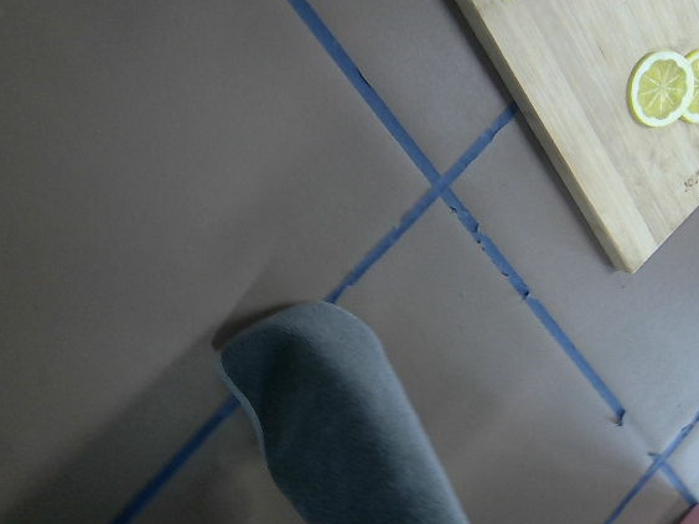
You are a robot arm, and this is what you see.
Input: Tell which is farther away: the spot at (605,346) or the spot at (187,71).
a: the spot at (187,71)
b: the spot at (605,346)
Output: b
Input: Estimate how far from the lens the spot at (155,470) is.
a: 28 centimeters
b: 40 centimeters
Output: b
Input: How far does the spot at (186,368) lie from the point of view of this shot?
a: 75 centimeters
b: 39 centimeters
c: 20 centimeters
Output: b
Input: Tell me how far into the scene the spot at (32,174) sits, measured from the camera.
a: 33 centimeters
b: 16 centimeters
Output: a
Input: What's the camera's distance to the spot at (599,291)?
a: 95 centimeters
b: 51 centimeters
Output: b
